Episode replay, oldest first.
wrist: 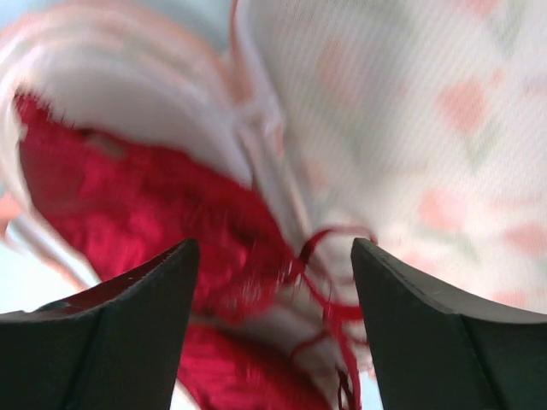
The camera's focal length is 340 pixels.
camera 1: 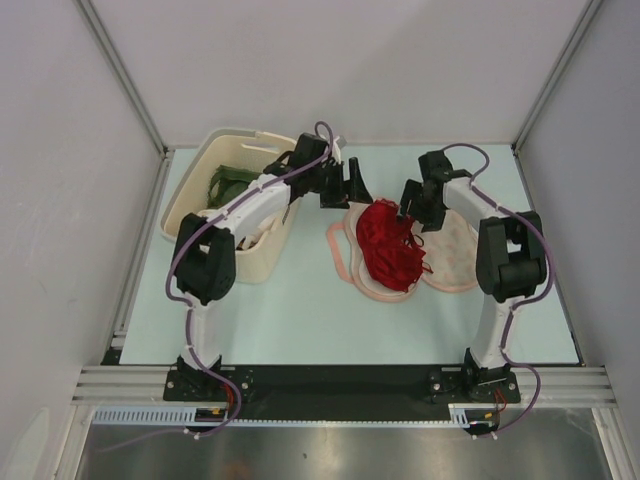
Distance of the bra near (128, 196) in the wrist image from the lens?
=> Approximately 0.180 metres.
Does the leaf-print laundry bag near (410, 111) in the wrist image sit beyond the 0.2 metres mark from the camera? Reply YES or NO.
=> NO
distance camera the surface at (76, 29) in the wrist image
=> It's 0.159 metres away.
